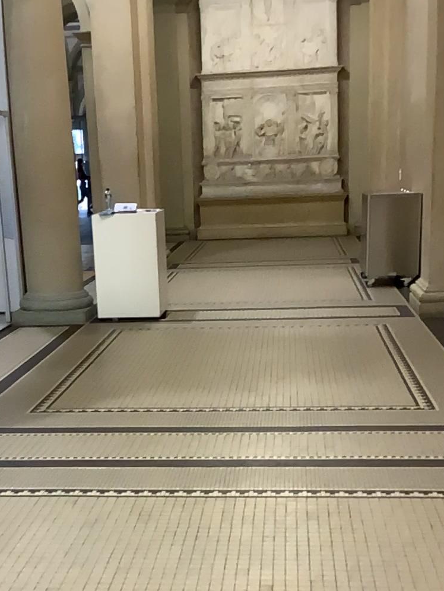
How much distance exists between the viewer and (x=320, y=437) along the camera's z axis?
4707 mm

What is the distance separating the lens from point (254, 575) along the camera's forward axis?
332 centimetres

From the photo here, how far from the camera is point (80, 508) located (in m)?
4.04

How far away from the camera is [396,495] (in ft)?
13.3

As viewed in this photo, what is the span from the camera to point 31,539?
370 cm

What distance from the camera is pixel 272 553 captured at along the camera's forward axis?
3.51m
